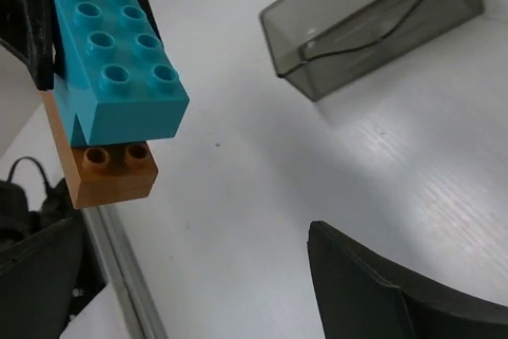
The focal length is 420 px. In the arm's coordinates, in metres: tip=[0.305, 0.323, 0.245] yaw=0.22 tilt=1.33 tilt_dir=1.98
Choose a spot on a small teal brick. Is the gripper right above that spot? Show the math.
Small teal brick: pixel (121, 94)
Where the gripper would land: (386, 292)
Error right in the picture ≈ 0.010 m (measured parallel to the ground, though from here the point appears left of the landing spot)
Error up in the picture ≈ 0.028 m
Picture right, in the arm's axes = (cos(yaw), sin(yaw)) = (cos(0.22), sin(0.22)) = (0.976, 0.218)
Picture up, in the arm's axes = (-sin(yaw), cos(yaw)) = (-0.218, 0.976)
Move = error right × picture right + error up × picture up = 0.010 × (0.976, 0.218) + 0.028 × (-0.218, 0.976) = (0.004, 0.030) m
Target = tip + move = (0.305, 0.323) + (0.004, 0.030) = (0.309, 0.353) m
Distance to move = √(0.004² + 0.030²) = 0.030 m
Lined up (within 0.02 m)? 0.030 ≥ 0.02, so no
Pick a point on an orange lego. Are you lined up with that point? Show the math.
Orange lego: pixel (108, 173)
Where the gripper would land: (386, 292)
Error right in the picture ≈ -0.019 m
Error up in the picture ≈ 0.019 m
Picture right, in the arm's axes = (cos(yaw), sin(yaw)) = (cos(0.22), sin(0.22)) = (0.976, 0.218)
Picture up, in the arm's axes = (-sin(yaw), cos(yaw)) = (-0.218, 0.976)
Move = error right × picture right + error up × picture up = -0.019 × (0.976, 0.218) + 0.019 × (-0.218, 0.976) = (-0.023, 0.014) m
Target = tip + move = (0.305, 0.323) + (-0.023, 0.014) = (0.282, 0.337) m
Distance to move = √((-0.023)² + 0.014²) = 0.027 m
Lined up (within 0.02 m)? 0.027 ≥ 0.02, so no
